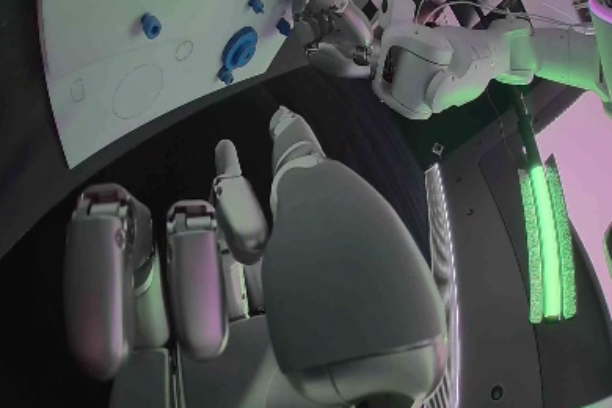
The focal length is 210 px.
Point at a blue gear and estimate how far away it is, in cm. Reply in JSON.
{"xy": [242, 47], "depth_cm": 26.5}
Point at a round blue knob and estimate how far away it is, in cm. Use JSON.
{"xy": [149, 25], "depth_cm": 11.6}
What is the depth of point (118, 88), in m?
0.15
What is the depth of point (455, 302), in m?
1.08
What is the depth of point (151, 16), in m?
0.12
